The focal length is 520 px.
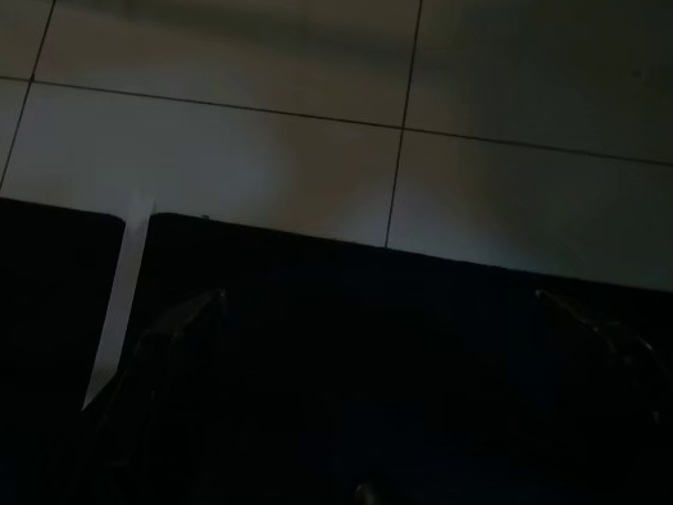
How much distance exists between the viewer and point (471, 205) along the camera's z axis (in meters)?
0.658

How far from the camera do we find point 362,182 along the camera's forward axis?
66.9 centimetres

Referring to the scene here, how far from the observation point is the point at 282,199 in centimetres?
66.7

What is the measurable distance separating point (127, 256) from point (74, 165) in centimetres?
15.0

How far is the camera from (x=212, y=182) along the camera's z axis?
67.3cm

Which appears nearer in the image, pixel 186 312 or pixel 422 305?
pixel 186 312

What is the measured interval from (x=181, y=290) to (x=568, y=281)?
48.0cm

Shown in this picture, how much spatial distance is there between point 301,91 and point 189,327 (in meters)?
0.647

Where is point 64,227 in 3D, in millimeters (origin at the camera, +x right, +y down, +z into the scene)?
(-353, -33, 669)

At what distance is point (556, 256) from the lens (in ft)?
2.098

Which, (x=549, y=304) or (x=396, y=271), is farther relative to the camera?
(x=396, y=271)

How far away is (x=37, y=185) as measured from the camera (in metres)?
0.683

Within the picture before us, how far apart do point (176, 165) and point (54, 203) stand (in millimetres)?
167

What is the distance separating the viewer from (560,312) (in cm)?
10.0

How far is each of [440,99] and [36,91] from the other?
1.827 feet

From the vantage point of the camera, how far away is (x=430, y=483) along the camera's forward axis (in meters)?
0.588

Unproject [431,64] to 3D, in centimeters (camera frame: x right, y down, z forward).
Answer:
(13.0, -25.7, 69.9)

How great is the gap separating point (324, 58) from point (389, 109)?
0.379 feet

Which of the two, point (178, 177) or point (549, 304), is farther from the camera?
point (178, 177)

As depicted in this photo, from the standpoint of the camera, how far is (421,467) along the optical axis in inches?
23.30

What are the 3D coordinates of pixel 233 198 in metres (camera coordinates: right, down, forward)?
(-0.132, -0.071, 0.668)
